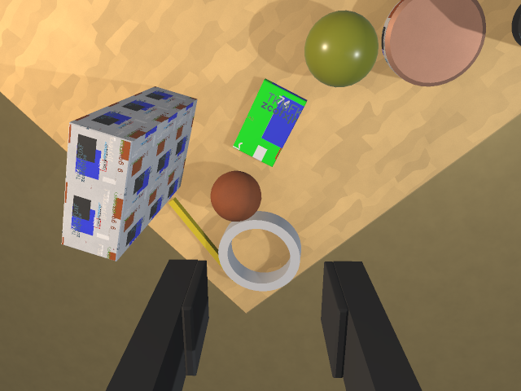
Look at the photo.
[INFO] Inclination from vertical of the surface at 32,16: 90°
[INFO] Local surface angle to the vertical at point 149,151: 0°
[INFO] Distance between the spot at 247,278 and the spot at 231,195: 13.1 centimeters
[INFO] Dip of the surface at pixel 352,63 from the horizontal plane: 25°
